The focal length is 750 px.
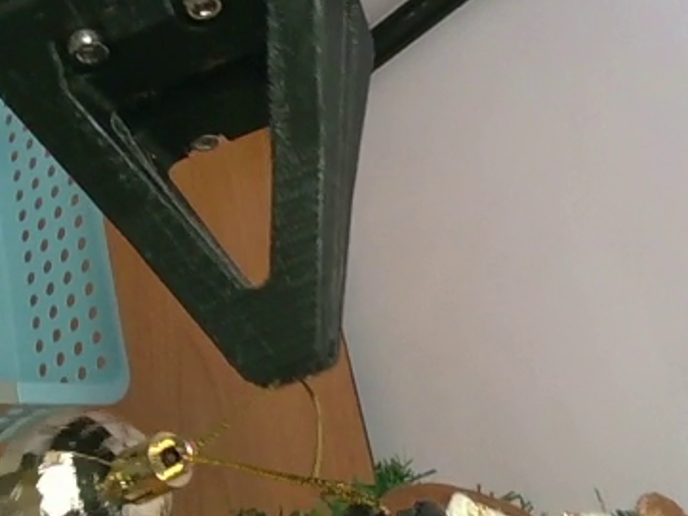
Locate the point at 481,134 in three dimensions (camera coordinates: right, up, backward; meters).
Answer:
(0.138, 0.124, -0.744)

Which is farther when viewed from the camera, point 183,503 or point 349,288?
point 349,288

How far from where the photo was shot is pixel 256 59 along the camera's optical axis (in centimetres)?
14.6

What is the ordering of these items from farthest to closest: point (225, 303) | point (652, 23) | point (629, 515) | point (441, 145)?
point (441, 145)
point (652, 23)
point (629, 515)
point (225, 303)

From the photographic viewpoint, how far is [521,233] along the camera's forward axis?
68.2 cm

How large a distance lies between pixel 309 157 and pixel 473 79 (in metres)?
0.69

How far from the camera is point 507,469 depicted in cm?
62.5

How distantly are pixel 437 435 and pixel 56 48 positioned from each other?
0.60 m

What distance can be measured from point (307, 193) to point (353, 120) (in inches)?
1.13

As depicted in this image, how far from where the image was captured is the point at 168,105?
151 mm

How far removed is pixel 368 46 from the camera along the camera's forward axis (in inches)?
6.44

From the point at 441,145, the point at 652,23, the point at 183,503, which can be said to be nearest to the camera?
the point at 183,503

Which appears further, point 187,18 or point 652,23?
point 652,23

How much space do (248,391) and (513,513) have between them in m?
0.42

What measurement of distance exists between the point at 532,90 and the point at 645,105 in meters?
0.12

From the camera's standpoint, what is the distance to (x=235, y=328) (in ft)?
0.40

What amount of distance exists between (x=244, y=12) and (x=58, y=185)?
36.7cm

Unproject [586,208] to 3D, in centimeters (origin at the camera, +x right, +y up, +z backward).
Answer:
(21.3, 4.4, -64.7)

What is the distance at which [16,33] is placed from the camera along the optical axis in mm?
126

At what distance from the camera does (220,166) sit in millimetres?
726

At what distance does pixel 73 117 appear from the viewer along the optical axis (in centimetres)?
12.6

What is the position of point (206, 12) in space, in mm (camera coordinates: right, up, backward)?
(-23, 41, -126)

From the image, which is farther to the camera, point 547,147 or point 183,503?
point 547,147
